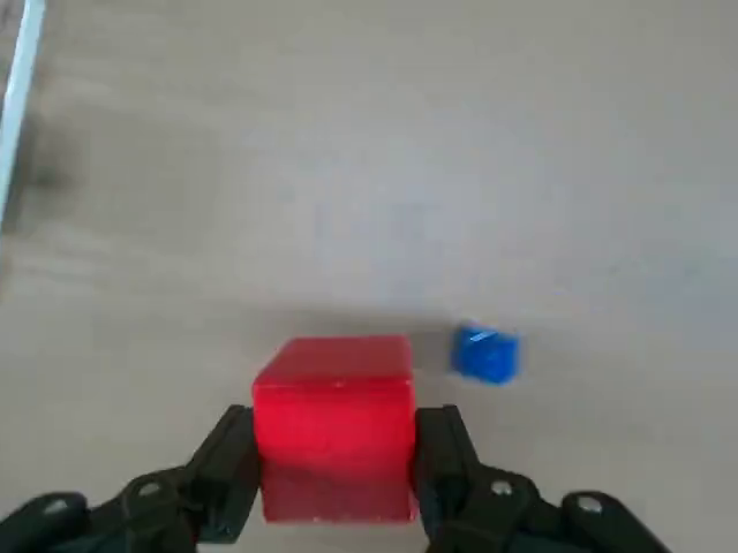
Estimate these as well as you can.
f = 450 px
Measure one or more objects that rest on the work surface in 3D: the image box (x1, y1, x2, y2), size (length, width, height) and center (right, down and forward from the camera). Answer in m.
- blue cube: [451, 326, 519, 385], [0.035, 0.031, 0.047], [0.076, 0.050, 0.297] m

